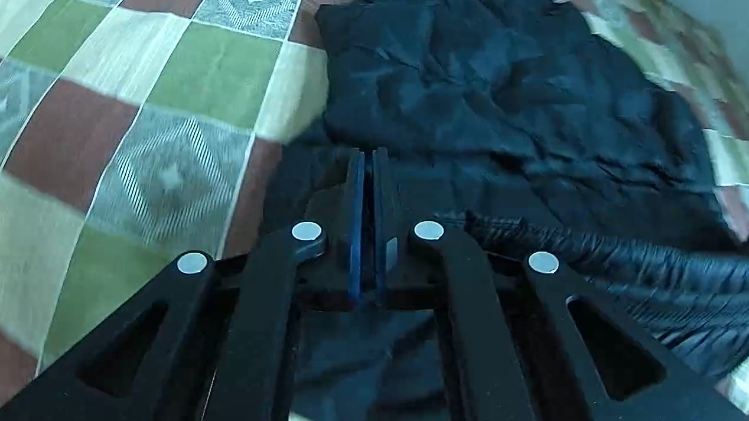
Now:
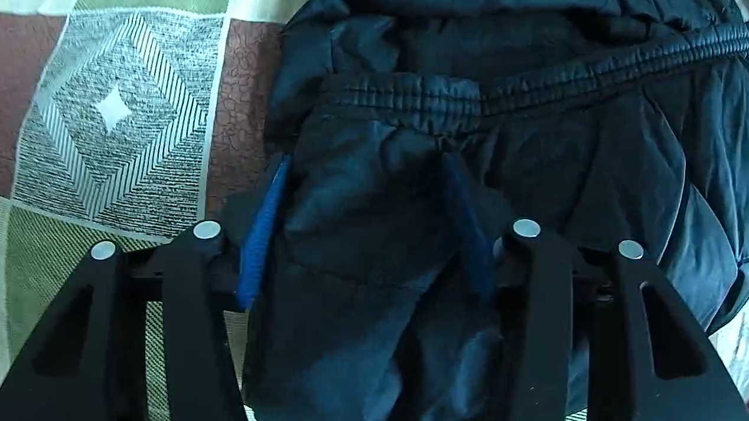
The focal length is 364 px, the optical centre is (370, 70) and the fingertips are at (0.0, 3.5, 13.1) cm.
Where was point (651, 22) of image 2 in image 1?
[570, 161]
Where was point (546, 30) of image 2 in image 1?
[464, 168]
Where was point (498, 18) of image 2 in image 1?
[427, 155]
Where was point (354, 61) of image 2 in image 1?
[327, 174]
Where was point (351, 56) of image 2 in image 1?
[326, 170]
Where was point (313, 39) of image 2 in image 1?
[302, 156]
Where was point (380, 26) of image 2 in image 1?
[347, 153]
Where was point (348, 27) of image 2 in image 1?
[325, 151]
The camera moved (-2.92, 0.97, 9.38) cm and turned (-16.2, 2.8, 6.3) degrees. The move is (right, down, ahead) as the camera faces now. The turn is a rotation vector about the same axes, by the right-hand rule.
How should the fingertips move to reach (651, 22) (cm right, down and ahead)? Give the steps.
Same point in image 1: (570, 161)
Lens distortion: too large to triangulate
Depth by eye ≈ 17.7 cm
Right of the camera ≈ 17.6 cm
Down from the camera ≈ -3.0 cm
From the fingertips = (right, down, depth) - fingertips = (17.6, -3.0, 17.7) - (0.0, 3.5, 13.1) = (17.6, -6.5, 4.6) cm
Between the fingers? no
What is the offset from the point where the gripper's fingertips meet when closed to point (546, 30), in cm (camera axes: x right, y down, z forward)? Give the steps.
Same point in image 1: (464, 168)
Lens distortion: too large to triangulate
Depth by eye ≈ 16.9 cm
Right of the camera ≈ 8.9 cm
Down from the camera ≈ -2.0 cm
From the fingertips = (right, down, depth) - fingertips = (8.9, -2.0, 16.9) - (0.0, 3.5, 13.1) = (8.9, -5.5, 3.8) cm
Between the fingers? no
